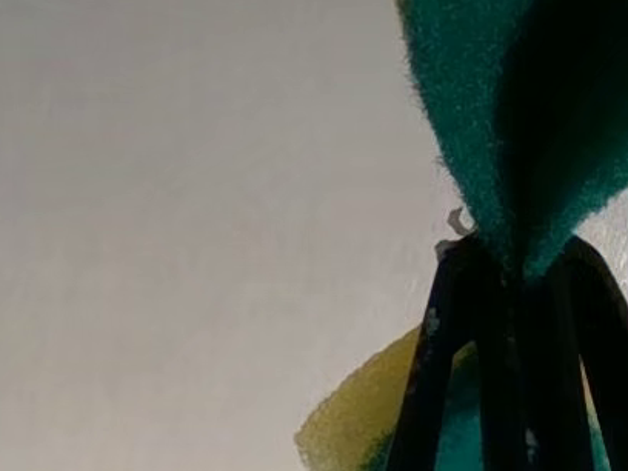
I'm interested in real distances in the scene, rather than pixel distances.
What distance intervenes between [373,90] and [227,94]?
51mm

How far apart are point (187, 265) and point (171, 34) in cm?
7.5

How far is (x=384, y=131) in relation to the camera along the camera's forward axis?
1.166ft

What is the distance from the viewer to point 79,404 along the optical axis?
0.333 m

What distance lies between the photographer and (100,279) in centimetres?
33.4

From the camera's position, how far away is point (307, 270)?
0.350m

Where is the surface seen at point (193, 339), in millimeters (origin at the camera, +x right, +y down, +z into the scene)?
(-39, 35, 341)

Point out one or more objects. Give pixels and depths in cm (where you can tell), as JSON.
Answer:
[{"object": "sponge", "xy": [585, 0]}, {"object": "board", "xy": [106, 247], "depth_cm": 33.4}]

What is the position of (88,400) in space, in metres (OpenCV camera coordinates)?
(-0.072, 0.054, 0.334)

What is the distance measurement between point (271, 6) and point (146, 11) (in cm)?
4.1

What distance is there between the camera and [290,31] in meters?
0.346

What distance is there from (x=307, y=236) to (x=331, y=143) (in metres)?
0.033

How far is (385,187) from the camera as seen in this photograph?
35.6cm

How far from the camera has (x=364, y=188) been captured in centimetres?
35.4

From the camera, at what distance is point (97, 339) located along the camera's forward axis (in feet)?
1.097
